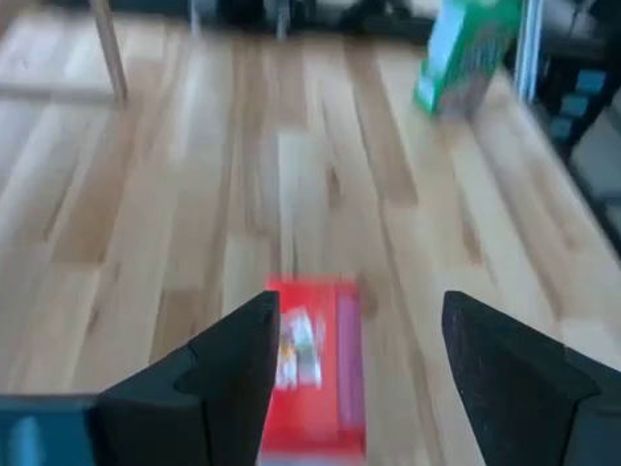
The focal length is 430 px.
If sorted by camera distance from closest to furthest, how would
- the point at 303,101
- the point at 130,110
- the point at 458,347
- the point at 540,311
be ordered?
1. the point at 458,347
2. the point at 540,311
3. the point at 130,110
4. the point at 303,101

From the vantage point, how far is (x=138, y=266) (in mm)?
320

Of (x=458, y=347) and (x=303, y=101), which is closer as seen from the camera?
(x=458, y=347)

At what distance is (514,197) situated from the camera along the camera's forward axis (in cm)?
41.8

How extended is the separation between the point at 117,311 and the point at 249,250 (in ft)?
0.338

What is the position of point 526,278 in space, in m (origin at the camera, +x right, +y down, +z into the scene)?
(0.183, 0.039, 0.355)

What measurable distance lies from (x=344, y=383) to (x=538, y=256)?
0.952 ft

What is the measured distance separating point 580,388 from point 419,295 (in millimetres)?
277

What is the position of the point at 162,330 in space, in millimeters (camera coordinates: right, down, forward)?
(-99, 65, 291)

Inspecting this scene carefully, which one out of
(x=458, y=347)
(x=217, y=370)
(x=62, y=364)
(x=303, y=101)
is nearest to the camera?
(x=217, y=370)

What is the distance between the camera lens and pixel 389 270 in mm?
344

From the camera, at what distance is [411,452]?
10.16 inches

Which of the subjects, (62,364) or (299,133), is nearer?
(62,364)

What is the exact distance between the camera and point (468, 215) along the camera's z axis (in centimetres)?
39.4

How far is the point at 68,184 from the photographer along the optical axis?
14.22 inches

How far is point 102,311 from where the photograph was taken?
295 millimetres

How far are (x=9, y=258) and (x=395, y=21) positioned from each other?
0.522 meters

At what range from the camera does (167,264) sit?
0.324 m

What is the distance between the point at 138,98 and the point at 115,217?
0.159 meters

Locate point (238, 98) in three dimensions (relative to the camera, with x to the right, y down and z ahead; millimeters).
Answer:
(-76, -144, 463)

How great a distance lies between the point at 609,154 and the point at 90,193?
2.064 m

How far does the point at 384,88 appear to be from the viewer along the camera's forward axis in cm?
51.2

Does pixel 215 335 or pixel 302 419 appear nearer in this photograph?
pixel 215 335
